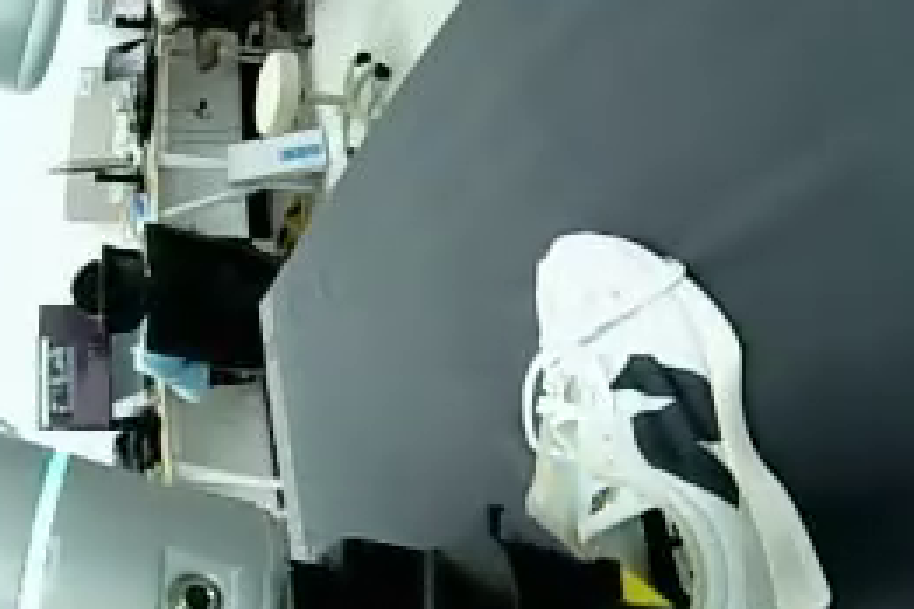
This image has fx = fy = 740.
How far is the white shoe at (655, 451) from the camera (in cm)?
41.5
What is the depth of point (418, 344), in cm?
75.1
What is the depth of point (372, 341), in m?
0.845
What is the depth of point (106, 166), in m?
3.198
